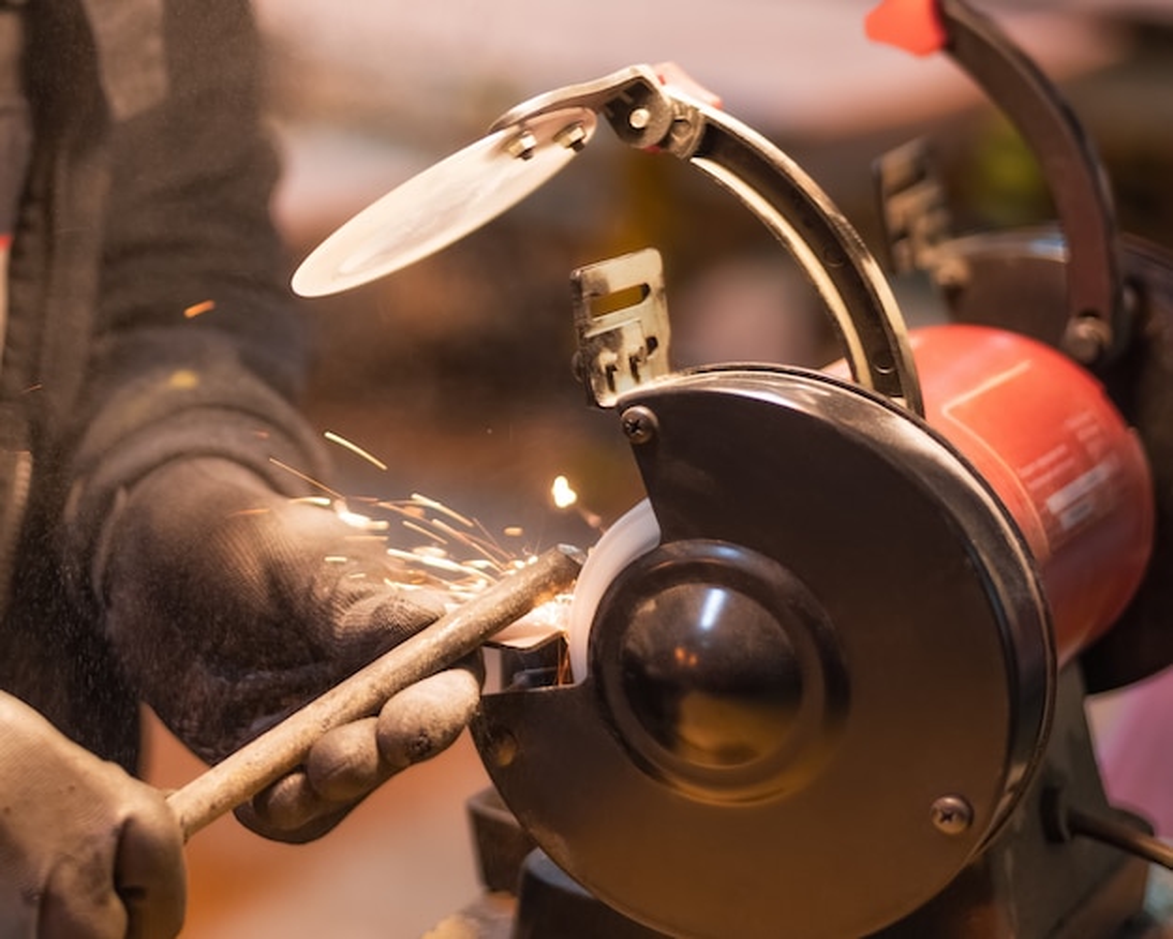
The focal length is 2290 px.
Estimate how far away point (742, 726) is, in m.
0.66
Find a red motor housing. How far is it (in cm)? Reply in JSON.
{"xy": [1046, 463], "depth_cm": 77.5}
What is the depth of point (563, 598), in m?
0.73
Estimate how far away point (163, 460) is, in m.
0.77
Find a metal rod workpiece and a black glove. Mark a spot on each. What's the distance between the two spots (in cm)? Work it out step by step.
Metal rod workpiece: pixel (373, 688), depth ≈ 65.9 cm
Black glove: pixel (268, 630), depth ≈ 74.5 cm
Gap in the image plane ≈ 4.4 cm
Depth gap = 74.5 − 65.9 = 8.6 cm
Straight-line distance = √(gap in the image plane² + depth gap²) = √(4.4² + 8.6²) = 9.7 cm
